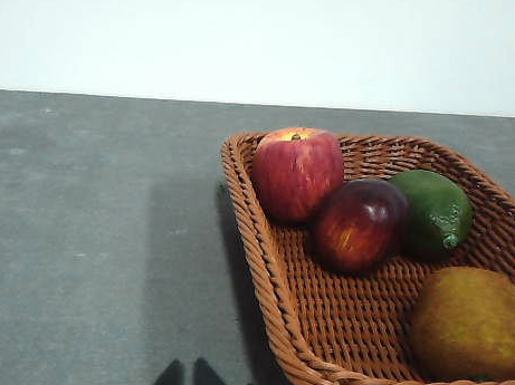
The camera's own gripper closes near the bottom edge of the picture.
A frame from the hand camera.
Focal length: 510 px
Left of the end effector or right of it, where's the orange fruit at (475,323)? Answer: right
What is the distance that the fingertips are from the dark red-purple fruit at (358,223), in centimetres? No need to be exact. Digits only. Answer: 23
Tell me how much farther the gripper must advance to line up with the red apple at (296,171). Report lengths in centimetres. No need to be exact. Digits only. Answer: 26
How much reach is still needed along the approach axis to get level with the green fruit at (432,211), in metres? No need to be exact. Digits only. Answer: 0.23
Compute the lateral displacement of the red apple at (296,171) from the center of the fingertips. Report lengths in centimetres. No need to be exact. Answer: 8 right
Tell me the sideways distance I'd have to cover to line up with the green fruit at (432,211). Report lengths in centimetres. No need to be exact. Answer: 16 right
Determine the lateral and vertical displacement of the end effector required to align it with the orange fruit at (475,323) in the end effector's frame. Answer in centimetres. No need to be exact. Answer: 14 right, 5 down
